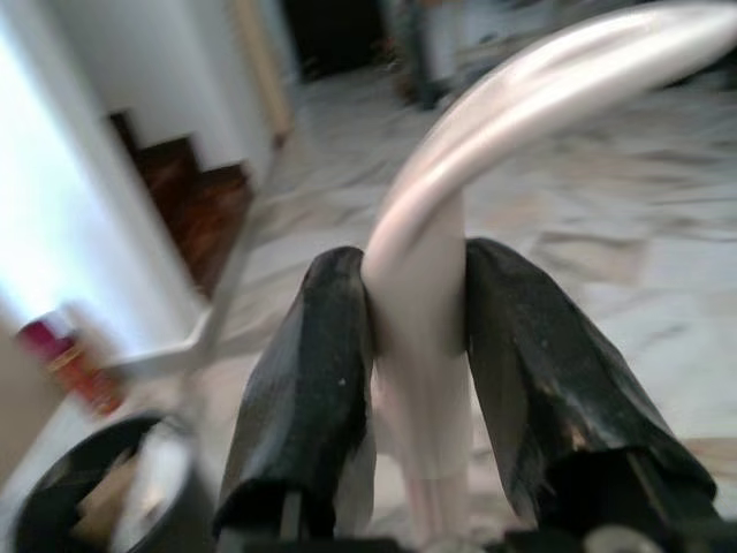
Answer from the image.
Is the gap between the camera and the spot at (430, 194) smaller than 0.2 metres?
yes
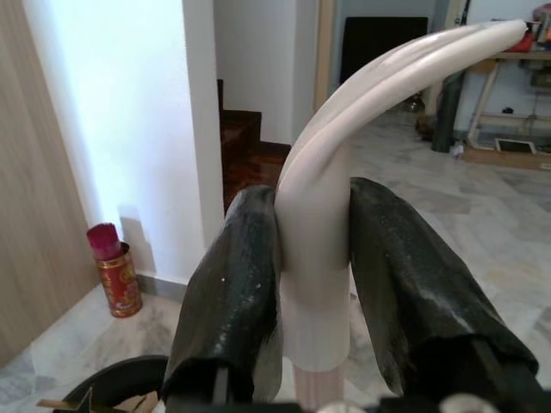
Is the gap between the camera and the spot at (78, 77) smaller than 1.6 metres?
yes
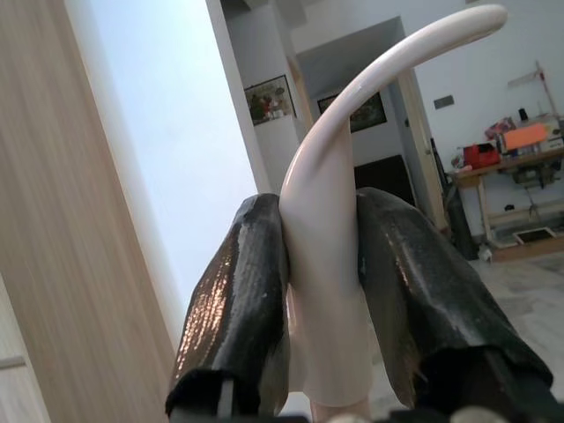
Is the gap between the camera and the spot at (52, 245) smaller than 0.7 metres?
no
